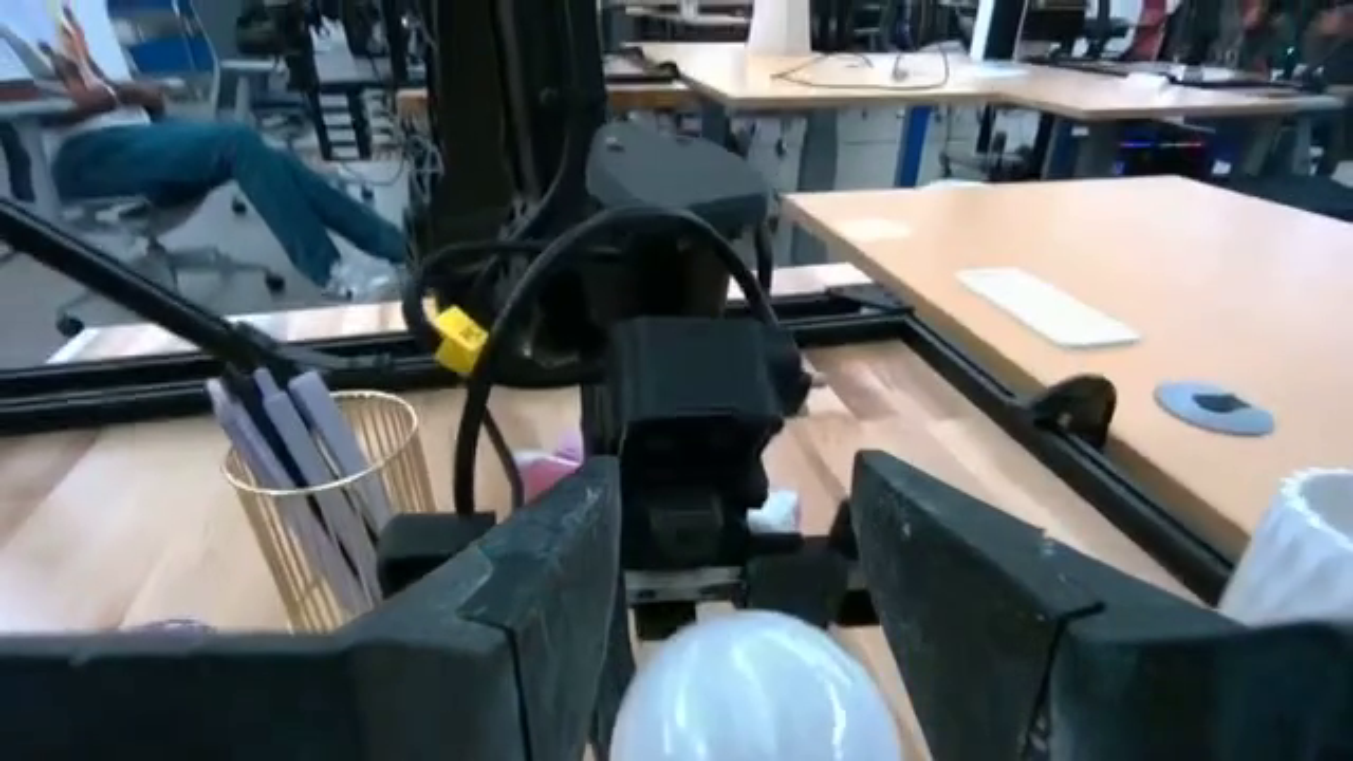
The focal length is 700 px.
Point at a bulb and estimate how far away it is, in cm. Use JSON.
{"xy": [749, 690], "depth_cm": 13.1}
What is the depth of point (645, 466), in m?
0.20
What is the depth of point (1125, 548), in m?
0.38
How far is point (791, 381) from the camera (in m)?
0.20
